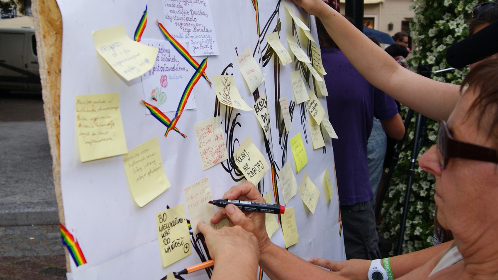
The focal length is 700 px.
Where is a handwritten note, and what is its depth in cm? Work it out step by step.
Location: (166, 77)
Endpoints: (162, 41), (170, 111)
Size in the image = sqrt((170 - 162)**2 + (111 - 41)**2) = 70 px
Actual size ~ 9.2 cm
Depth = focal length * actual size / size in the image = 700 * 9.2 / 70 = 92.0 cm
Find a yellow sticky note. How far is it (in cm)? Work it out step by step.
Location: (99, 126)
Endpoints: (96, 94), (102, 158)
Size in the image = sqrt((102 - 96)**2 + (158 - 94)**2) = 64 px
Actual size ~ 7.5 cm
Depth = focal length * actual size / size in the image = 700 * 7.5 / 64 = 82.0 cm
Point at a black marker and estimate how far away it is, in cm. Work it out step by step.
Location: (251, 206)
Endpoints: (209, 201), (284, 210)
Size in the image = sqrt((284 - 209)**2 + (210 - 201)**2) = 76 px
Actual size ~ 10.8 cm
Depth = focal length * actual size / size in the image = 700 * 10.8 / 76 = 99.5 cm
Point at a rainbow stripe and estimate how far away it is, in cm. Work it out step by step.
Location: (187, 93)
Endpoints: (165, 136), (206, 57)
Size in the image = sqrt((206 - 165)**2 + (136 - 57)**2) = 89 px
Actual size ~ 12.0 cm
Depth = focal length * actual size / size in the image = 700 * 12.0 / 89 = 94.4 cm
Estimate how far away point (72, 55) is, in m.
0.793
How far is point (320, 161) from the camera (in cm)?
135.4
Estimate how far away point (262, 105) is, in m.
1.123
